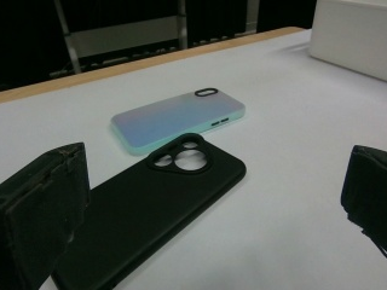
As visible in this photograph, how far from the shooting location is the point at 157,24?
1727 millimetres

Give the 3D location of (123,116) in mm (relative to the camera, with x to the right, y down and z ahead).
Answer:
(-80, -33, 301)

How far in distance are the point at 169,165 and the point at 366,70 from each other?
34.6 cm

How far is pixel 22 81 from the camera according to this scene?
159.0cm

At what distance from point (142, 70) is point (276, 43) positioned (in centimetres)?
28.7

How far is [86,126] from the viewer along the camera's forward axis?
0.30m

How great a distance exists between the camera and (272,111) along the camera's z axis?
320 mm

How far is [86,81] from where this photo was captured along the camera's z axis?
45.4cm

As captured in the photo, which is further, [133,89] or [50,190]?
[133,89]

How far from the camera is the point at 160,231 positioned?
179 millimetres

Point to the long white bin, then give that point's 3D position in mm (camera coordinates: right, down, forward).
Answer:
(381, 48), at (261, -133, 364)

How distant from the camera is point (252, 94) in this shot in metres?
0.36

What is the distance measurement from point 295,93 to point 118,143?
0.24 metres

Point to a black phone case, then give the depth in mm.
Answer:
[158, 204], 197 mm

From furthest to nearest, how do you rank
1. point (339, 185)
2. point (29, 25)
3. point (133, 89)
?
1. point (29, 25)
2. point (133, 89)
3. point (339, 185)

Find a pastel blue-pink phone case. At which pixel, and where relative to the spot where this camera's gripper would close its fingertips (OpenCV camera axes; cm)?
[176,119], offset (-2.7, -3.7, 18.0)

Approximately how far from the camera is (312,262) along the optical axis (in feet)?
0.56

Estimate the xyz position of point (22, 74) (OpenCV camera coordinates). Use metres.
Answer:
(-1.026, -0.424, 1.555)

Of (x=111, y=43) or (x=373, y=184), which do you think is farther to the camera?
(x=111, y=43)

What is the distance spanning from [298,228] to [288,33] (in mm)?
575
